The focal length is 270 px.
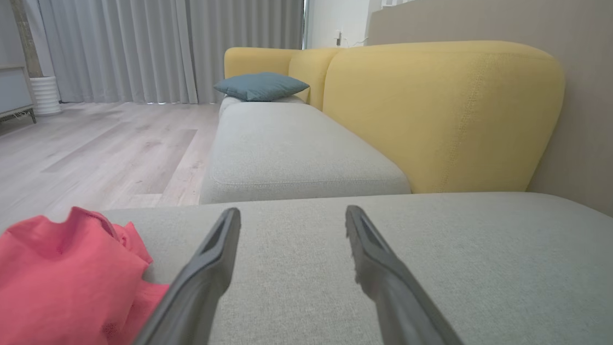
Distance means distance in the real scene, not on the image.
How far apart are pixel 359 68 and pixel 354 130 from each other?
0.847 feet

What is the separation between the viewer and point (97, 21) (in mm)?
2936

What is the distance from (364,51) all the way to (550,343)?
1.222 m

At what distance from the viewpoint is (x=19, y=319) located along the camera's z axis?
133 millimetres

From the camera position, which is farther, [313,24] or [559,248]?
[313,24]

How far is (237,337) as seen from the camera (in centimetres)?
22.8

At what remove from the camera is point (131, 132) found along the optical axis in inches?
82.24

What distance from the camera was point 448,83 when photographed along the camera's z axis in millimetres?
681

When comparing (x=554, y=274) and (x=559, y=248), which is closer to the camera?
(x=554, y=274)

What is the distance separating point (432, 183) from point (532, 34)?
52.6cm

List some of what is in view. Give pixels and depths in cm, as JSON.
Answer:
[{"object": "garment", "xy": [40, 289], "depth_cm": 15.1}, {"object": "blue pillow", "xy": [261, 85], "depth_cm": 167.5}]

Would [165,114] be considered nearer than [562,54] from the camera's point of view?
No

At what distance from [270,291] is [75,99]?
415.7cm

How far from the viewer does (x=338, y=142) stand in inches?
34.77

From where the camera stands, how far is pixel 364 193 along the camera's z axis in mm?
692

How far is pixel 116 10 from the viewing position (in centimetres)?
294.4

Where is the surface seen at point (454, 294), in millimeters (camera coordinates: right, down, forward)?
(164, 135, 291)

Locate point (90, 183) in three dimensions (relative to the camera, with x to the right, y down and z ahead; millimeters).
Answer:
(-1080, 53, 1257)
